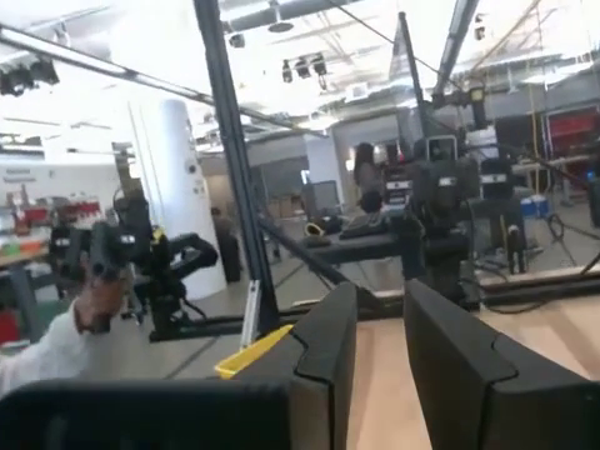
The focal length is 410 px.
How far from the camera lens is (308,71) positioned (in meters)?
4.772

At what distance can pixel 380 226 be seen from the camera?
4.500 ft

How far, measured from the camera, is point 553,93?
13.571ft

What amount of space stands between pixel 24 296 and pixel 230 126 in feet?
10.098

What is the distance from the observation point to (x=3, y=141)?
182.90 inches

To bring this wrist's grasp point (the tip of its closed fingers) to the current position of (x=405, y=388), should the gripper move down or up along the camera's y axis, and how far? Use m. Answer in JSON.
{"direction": "down", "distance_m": 0.188}

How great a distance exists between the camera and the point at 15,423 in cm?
4.0

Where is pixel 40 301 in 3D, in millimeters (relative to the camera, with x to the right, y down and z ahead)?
(-1976, 591, 3322)

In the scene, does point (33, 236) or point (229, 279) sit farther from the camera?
point (229, 279)

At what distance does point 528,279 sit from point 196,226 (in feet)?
11.844

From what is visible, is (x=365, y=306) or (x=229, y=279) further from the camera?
(x=229, y=279)

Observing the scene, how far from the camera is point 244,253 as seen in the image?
2.670 feet

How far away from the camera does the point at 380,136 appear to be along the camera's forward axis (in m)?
4.737

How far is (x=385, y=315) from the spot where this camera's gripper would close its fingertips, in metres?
0.676

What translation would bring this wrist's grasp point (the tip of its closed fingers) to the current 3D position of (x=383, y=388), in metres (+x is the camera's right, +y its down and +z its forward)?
(0.086, 0.192, 0.408)

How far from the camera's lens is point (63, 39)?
3.617 m

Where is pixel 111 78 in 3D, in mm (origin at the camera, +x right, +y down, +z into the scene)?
(-1717, -1354, 3937)

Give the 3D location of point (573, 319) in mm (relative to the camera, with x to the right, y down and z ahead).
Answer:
(416, 144, 576)

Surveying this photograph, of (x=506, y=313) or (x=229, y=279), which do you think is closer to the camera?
(x=506, y=313)

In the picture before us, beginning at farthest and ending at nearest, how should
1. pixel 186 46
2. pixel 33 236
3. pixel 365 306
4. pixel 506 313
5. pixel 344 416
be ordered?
pixel 186 46, pixel 33 236, pixel 365 306, pixel 506 313, pixel 344 416

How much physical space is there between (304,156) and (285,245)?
13.568ft

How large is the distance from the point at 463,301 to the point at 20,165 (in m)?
5.224

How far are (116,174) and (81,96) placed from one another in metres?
0.915

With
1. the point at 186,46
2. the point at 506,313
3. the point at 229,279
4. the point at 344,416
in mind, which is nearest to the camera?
the point at 344,416

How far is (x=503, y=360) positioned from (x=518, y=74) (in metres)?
5.011

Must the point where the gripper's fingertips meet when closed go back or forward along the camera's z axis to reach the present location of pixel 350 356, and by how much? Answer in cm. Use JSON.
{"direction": "back", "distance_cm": 2.5}

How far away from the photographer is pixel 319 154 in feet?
15.785
